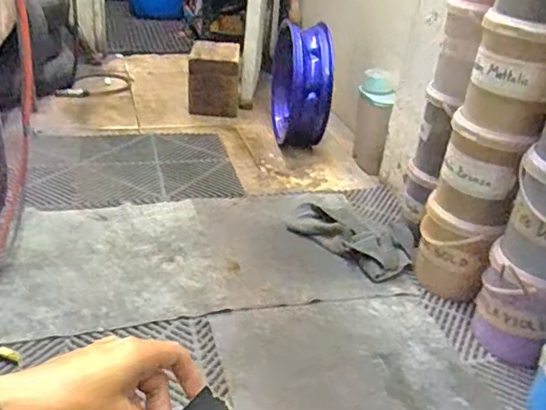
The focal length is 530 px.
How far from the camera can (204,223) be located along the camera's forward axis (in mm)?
1155

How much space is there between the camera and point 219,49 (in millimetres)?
1798

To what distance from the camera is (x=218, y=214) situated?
1196 millimetres

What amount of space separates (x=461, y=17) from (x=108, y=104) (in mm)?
1201

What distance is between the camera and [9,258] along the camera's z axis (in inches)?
38.28

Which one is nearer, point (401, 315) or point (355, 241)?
point (401, 315)

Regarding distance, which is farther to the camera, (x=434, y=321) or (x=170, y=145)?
(x=170, y=145)

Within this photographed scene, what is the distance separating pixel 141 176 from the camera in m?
1.307

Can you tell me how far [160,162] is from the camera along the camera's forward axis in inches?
54.07

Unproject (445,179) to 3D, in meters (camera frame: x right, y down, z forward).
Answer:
(0.312, -0.047, 0.956)

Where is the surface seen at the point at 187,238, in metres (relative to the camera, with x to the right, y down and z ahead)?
(-0.176, 0.068, 1.090)

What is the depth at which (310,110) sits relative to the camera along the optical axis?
1.465 meters

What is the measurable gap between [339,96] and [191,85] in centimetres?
48.9

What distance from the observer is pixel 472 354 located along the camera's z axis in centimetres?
90.1

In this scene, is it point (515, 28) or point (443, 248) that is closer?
point (515, 28)

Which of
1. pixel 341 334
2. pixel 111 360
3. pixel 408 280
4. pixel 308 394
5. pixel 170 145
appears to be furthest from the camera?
pixel 170 145

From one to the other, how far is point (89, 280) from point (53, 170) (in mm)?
457

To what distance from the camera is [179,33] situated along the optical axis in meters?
2.686

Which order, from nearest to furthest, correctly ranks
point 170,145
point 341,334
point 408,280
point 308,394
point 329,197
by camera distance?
point 308,394 → point 341,334 → point 408,280 → point 329,197 → point 170,145

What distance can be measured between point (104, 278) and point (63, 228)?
0.669ft

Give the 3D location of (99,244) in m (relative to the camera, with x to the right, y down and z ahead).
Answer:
(-0.338, 0.077, 1.031)

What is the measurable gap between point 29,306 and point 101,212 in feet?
1.021

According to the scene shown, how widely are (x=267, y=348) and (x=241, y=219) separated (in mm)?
395
